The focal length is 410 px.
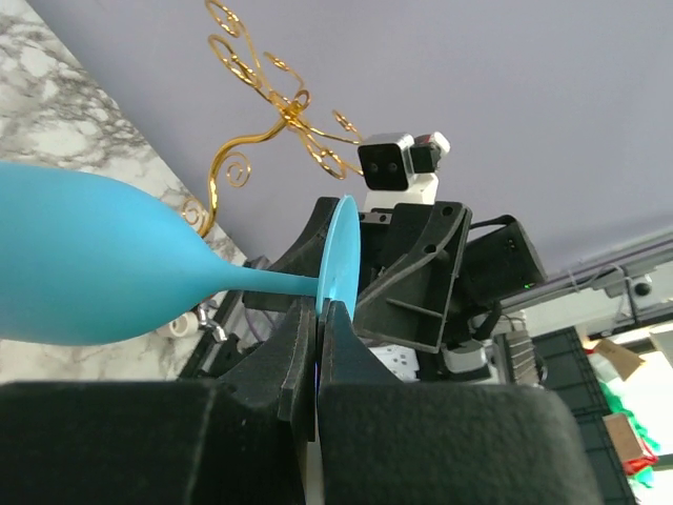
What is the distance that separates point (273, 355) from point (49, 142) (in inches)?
24.17

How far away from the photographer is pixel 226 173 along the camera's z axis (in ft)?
2.431

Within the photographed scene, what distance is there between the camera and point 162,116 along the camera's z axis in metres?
0.707

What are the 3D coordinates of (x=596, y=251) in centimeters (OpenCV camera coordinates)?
(45.5, -1.0, 72.4)

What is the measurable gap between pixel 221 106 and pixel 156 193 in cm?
17.9

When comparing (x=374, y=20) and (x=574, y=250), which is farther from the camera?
(x=574, y=250)

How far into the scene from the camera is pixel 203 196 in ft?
2.578

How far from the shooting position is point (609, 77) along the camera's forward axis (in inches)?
22.08

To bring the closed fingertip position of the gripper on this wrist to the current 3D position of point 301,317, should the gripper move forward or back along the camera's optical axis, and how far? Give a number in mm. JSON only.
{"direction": "back", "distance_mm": 29}

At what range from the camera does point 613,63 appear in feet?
1.807

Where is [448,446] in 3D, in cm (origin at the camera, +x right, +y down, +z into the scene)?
(0.8, 1.4, 3.1)

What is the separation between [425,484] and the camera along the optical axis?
29 millimetres

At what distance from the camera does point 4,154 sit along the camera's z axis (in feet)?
1.610

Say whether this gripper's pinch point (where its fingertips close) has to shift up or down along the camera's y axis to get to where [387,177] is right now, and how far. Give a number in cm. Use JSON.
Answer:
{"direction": "up", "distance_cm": 8.4}

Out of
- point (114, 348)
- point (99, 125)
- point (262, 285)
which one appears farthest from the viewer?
point (99, 125)

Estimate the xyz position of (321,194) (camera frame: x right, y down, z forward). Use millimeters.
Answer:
(-34, -115, 749)

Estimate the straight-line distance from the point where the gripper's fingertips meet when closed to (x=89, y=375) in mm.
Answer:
452

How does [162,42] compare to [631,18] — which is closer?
[631,18]

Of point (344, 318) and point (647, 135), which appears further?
point (647, 135)

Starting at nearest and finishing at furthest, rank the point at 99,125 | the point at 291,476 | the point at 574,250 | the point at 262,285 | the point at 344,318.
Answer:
1. the point at 291,476
2. the point at 344,318
3. the point at 262,285
4. the point at 99,125
5. the point at 574,250

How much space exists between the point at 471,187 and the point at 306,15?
1.212 feet

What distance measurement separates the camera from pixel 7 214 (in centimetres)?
11.7

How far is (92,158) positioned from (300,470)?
25.86 inches

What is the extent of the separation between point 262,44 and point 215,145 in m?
0.194

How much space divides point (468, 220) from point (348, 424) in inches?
10.35

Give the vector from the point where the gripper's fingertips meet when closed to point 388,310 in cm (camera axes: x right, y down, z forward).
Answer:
(3.5, 1.3, 9.4)

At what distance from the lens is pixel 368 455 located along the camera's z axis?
0.030 metres
